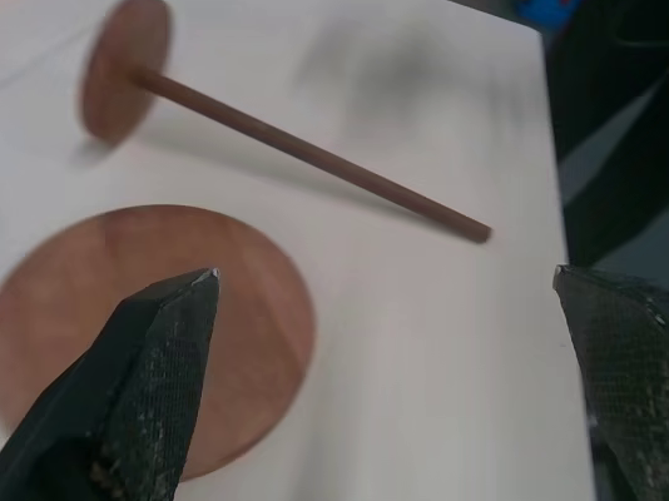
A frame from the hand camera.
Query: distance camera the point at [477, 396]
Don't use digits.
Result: Twenty-four centimetres
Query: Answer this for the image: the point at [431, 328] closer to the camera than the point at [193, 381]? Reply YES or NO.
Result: NO
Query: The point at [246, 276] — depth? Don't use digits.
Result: Twenty-five centimetres
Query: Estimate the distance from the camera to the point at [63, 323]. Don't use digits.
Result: Twenty-one centimetres
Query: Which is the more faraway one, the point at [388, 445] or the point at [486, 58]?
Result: The point at [486, 58]
